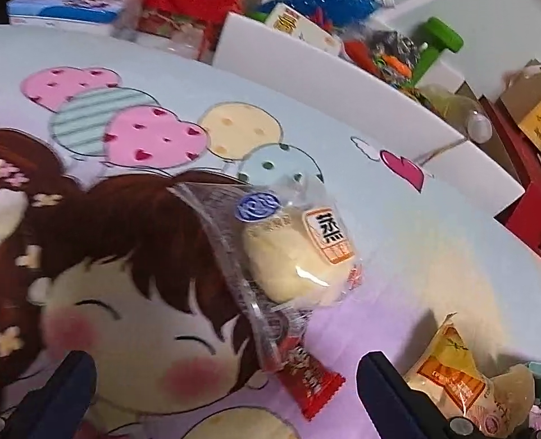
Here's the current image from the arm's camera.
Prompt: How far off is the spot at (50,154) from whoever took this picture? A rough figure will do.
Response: Around 166 millimetres

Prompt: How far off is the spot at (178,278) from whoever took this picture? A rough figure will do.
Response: Around 159 millimetres

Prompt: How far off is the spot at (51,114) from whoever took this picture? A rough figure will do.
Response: Around 182 millimetres

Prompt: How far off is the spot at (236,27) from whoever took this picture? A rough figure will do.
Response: Around 299 millimetres

